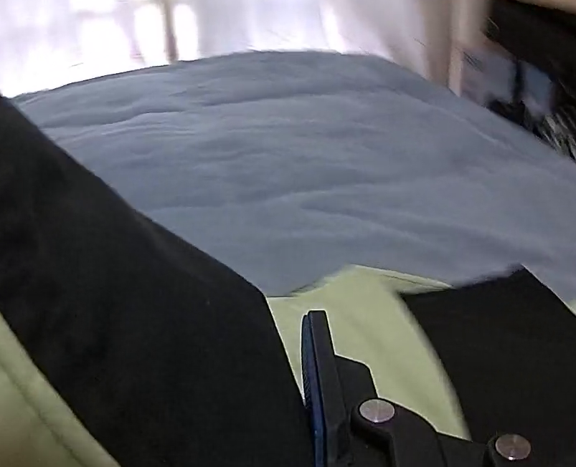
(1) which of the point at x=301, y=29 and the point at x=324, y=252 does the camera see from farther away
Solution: For the point at x=301, y=29 versus the point at x=324, y=252, the deeper object is the point at x=301, y=29.
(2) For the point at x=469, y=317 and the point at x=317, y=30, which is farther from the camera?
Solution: Between the point at x=469, y=317 and the point at x=317, y=30, the object deeper in the scene is the point at x=317, y=30.
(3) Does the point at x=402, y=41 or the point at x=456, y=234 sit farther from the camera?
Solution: Of the point at x=402, y=41 and the point at x=456, y=234, the more remote from the camera is the point at x=402, y=41.
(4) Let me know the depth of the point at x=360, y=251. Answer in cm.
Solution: The image puts the point at x=360, y=251 at a depth of 40.4 cm.
